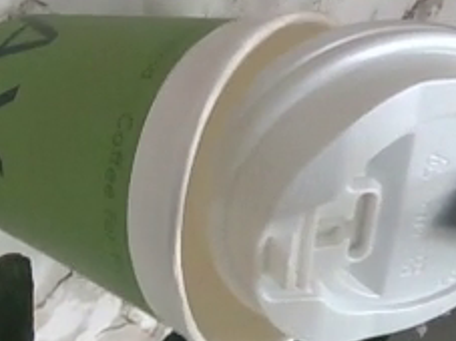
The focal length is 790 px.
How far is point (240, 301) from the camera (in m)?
0.186
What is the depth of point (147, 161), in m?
0.161
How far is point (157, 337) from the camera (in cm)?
34.2
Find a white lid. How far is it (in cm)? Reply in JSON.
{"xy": [368, 141], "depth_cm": 15.8}
